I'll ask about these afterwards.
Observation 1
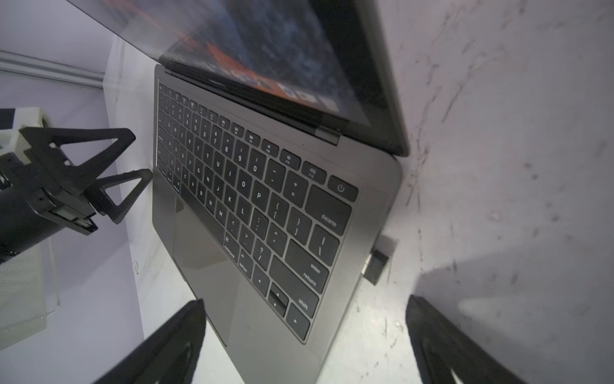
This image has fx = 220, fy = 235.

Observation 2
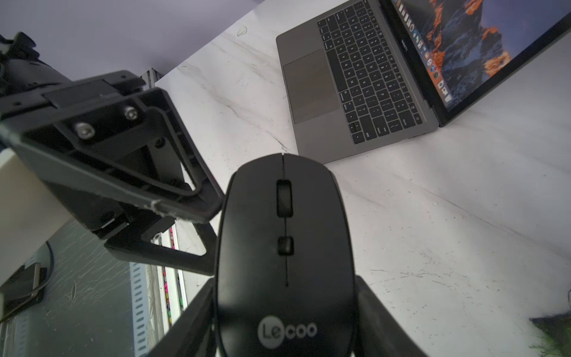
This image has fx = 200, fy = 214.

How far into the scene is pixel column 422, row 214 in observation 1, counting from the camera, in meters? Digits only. 0.094
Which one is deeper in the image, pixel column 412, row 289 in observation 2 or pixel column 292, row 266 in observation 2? pixel column 412, row 289 in observation 2
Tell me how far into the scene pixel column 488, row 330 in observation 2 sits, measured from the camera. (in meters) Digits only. 0.229
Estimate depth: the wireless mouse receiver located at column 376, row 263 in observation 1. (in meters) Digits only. 0.107
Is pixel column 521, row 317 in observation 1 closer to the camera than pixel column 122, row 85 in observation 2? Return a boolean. true
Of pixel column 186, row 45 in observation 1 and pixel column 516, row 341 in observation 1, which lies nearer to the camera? pixel column 516, row 341 in observation 1
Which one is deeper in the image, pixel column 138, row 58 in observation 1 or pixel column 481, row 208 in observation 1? pixel column 138, row 58 in observation 1
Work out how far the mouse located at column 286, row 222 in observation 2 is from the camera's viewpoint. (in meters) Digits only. 0.084
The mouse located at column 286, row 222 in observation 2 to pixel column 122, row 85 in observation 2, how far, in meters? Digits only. 0.123
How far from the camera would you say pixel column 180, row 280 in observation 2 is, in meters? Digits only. 0.380
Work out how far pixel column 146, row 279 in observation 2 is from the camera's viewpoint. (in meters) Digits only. 0.405
